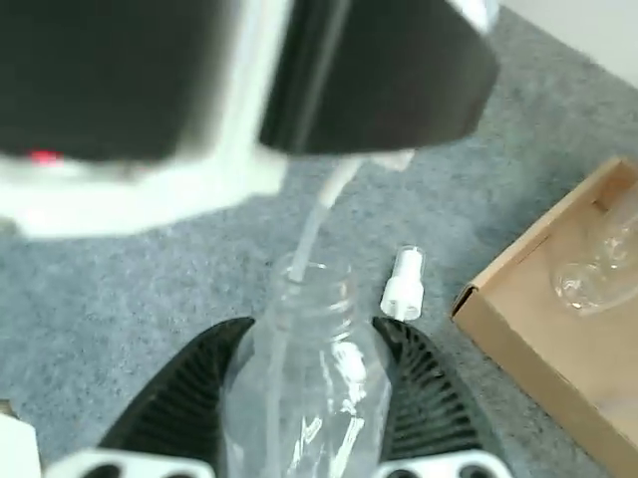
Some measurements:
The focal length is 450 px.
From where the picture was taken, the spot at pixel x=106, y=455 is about 7.2 centimeters away.
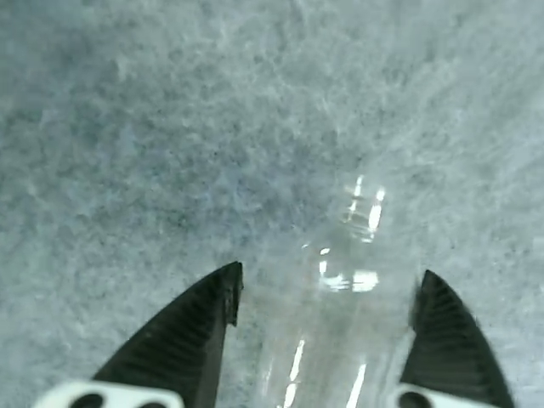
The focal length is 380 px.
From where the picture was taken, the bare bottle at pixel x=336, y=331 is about 14.1 centimeters away.
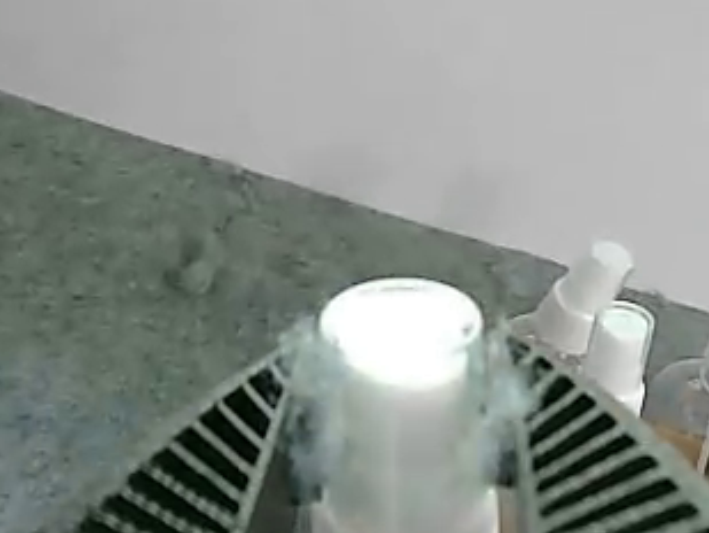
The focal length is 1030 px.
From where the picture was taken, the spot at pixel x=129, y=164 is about 50.8 centimeters away.
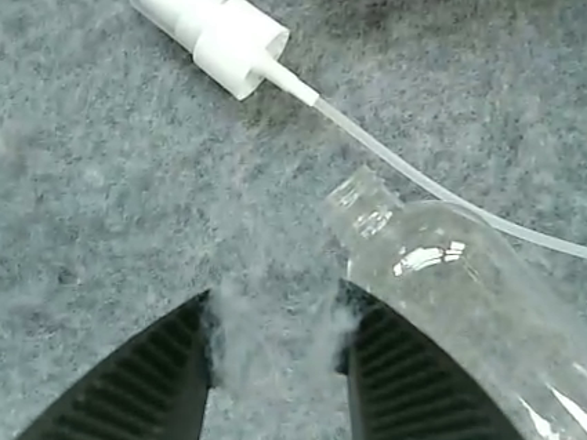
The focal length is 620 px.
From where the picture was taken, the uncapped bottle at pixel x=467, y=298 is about 17.9 centimeters away.
